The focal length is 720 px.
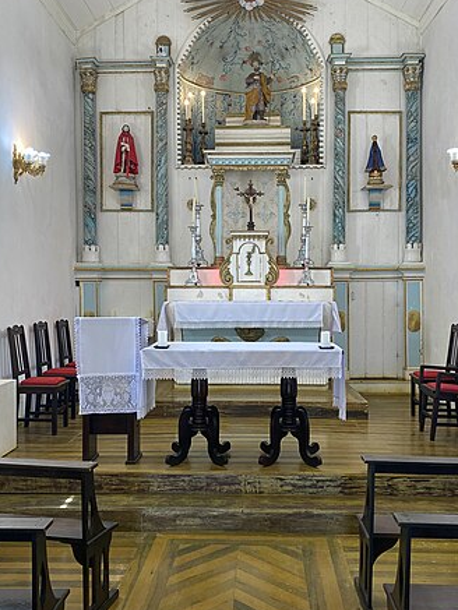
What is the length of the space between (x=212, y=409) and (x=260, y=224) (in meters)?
4.47

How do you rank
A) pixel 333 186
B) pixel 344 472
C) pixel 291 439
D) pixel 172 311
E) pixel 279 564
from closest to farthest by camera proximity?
pixel 279 564 → pixel 344 472 → pixel 291 439 → pixel 172 311 → pixel 333 186

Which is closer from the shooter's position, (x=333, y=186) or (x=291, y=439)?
(x=291, y=439)

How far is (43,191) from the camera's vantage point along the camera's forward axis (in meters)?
7.86

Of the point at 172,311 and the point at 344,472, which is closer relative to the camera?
the point at 344,472

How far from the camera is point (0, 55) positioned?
6.48 meters

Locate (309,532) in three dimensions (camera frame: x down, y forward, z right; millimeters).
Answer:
(1442, 4516, 509)

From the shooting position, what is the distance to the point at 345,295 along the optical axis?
29.6ft

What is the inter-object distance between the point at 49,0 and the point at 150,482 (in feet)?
18.3

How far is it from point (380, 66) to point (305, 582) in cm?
709

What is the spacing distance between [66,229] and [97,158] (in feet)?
3.73

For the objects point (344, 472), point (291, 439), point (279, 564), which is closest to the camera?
point (279, 564)

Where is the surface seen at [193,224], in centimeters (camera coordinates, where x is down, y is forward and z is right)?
(-104, 921, -46)

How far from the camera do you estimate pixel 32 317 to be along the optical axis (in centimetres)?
740

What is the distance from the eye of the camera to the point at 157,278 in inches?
359

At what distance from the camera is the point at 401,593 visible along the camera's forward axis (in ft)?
8.53

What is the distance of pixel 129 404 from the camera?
16.8 ft

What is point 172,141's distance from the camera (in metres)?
9.22

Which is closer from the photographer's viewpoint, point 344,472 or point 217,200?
point 344,472

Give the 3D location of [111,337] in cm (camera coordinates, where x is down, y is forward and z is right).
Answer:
(23, 515, -85)

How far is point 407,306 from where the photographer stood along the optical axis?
29.5 ft

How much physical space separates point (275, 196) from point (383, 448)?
14.6ft

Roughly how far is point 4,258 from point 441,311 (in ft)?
15.8
